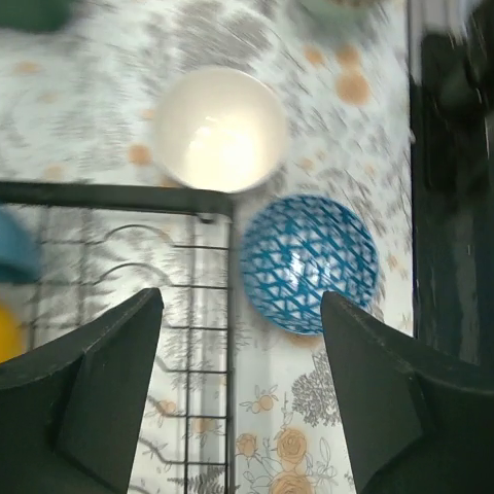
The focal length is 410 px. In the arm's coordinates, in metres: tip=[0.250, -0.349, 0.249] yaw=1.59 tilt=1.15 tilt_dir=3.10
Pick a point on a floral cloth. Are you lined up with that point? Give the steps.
Floral cloth: at (22, 107)
Where the gripper would land if lowered straight down: (209, 337)
Gap right in the picture ≈ -0.189 m
Gap up in the picture ≈ 0.217 m
Picture right, in the arm's axes = (cos(yaw), sin(yaw)) = (cos(1.59), sin(1.59)) = (-0.019, 1.000)
Picture up, in the arm's axes = (-sin(yaw), cos(yaw)) = (-1.000, -0.019)
Move = gap right × picture right + gap up × picture up = -0.189 × (-0.019, 1.000) + 0.217 × (-1.000, -0.019) = (-0.213, -0.193) m
Target = tip + move = (0.250, -0.349) + (-0.213, -0.193) = (0.037, -0.542) m
Length of the move = √((-0.213)² + (-0.193)²) = 0.287 m
Lined up (within 0.02 m)? 0.287 ≥ 0.02, so no
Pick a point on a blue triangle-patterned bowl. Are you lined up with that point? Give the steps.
Blue triangle-patterned bowl: at (306, 249)
Where the gripper would land if lowered straight down: (209, 337)
Gap right in the picture ≈ 0.088 m
Gap up in the picture ≈ 0.080 m
Picture right, in the arm's axes = (cos(yaw), sin(yaw)) = (cos(1.59), sin(1.59)) = (-0.019, 1.000)
Picture up, in the arm's axes = (-sin(yaw), cos(yaw)) = (-1.000, -0.019)
Move = gap right × picture right + gap up × picture up = 0.088 × (-0.019, 1.000) + 0.080 × (-1.000, -0.019) = (-0.082, 0.086) m
Target = tip + move = (0.250, -0.349) + (-0.082, 0.086) = (0.168, -0.263) m
Length of the move = √((-0.082)² + 0.086²) = 0.119 m
Lined up (within 0.02 m)? 0.119 ≥ 0.02, so no
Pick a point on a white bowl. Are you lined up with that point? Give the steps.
White bowl: at (221, 129)
Where the gripper would land if lowered straight down: (209, 337)
Gap right in the picture ≈ 0.007 m
Gap up in the picture ≈ 0.205 m
Picture right, in the arm's axes = (cos(yaw), sin(yaw)) = (cos(1.59), sin(1.59)) = (-0.019, 1.000)
Picture up, in the arm's axes = (-sin(yaw), cos(yaw)) = (-1.000, -0.019)
Move = gap right × picture right + gap up × picture up = 0.007 × (-0.019, 1.000) + 0.205 × (-1.000, -0.019) = (-0.205, 0.003) m
Target = tip + move = (0.250, -0.349) + (-0.205, 0.003) = (0.045, -0.346) m
Length of the move = √((-0.205)² + 0.003²) = 0.205 m
Lined up (within 0.02 m)? 0.205 ≥ 0.02, so no
